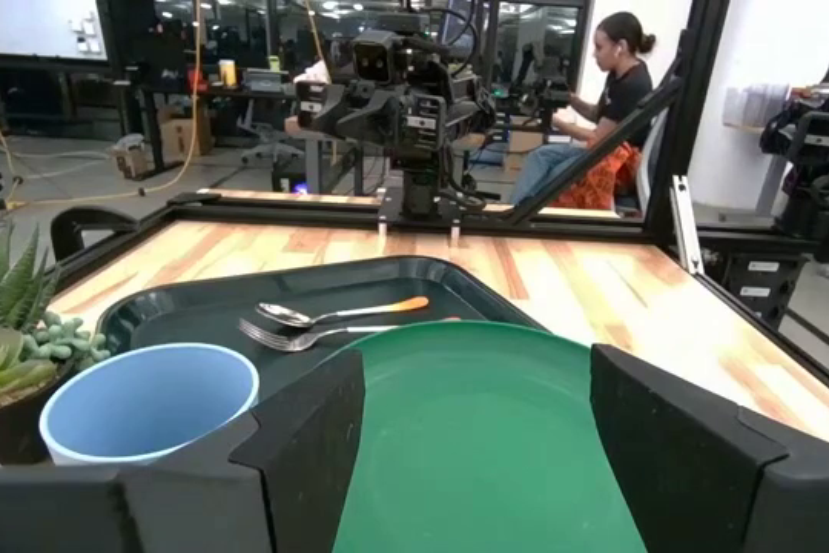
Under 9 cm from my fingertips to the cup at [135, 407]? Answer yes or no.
No.
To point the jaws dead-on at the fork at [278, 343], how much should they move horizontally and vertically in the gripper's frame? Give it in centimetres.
It's 14.3 cm to the left and 14.5 cm down.
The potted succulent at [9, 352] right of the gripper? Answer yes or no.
No.
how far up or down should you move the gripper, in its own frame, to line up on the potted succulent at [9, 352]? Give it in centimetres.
Go 7.9 cm down.
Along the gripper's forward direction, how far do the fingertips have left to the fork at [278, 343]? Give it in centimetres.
Around 29.5 cm to go.
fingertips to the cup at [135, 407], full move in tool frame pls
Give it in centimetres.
In the end effector's own frame, reaching the cup at [135, 407] takes a move of 14.6 cm to the left, 7.8 cm down and 9.8 cm forward.
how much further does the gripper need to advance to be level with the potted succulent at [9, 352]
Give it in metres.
Approximately 0.152 m.
